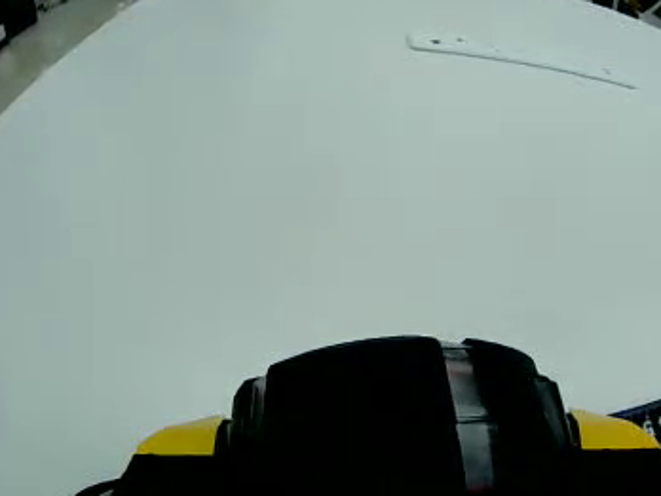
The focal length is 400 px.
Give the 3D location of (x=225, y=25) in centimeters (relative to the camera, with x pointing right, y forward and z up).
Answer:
(-13.8, 41.8, 25.7)

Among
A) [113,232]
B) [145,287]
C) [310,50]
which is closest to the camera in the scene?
[145,287]

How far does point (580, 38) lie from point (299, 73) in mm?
398

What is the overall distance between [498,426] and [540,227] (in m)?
0.163

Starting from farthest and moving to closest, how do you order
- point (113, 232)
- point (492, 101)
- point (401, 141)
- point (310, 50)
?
point (310, 50), point (492, 101), point (401, 141), point (113, 232)

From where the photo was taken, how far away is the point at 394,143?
0.249 meters

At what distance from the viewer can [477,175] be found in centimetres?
22.7

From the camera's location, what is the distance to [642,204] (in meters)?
0.207

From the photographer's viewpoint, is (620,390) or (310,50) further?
(310,50)

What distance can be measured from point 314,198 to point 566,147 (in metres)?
0.184

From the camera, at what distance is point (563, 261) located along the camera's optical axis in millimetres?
182

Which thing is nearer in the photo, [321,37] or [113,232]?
[113,232]

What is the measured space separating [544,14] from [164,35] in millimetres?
550

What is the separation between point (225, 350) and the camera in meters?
0.162

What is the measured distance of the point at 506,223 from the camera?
20.1cm

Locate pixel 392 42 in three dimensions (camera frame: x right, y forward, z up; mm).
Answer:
(54, 362, 204)

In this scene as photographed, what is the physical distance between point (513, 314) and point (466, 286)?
1.01 inches

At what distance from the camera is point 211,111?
0.284 meters

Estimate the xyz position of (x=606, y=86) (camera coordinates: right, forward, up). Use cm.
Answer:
(28.0, 32.1, 17.0)

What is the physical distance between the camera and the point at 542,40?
0.392m

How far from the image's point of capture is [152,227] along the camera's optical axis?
0.210 meters

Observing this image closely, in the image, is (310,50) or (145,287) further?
(310,50)

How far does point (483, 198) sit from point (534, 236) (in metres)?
0.037
